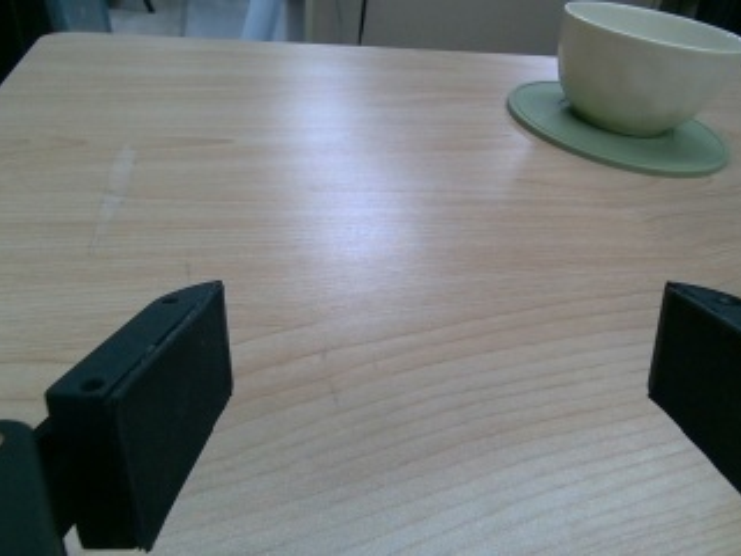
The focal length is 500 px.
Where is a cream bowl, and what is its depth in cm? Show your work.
Position in the image: (649, 63)
Edges: (561, 52), (718, 92)
Size in pixels = sqrt((718 - 561)**2 + (92 - 52)**2) = 162 px
Real size ~ 10.2 cm
Depth = focal length * real size / size in pixels = 500 * 10.2 / 162 = 31.5 cm
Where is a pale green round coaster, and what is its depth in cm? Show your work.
Position in the image: (684, 154)
Edges: (507, 102), (725, 164)
Size in pixels = sqrt((725 - 507)**2 + (164 - 102)**2) = 227 px
Real size ~ 15.3 cm
Depth = focal length * real size / size in pixels = 500 * 15.3 / 227 = 33.7 cm
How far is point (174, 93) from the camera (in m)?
0.318
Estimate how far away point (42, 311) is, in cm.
16.9
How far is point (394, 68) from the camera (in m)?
0.413
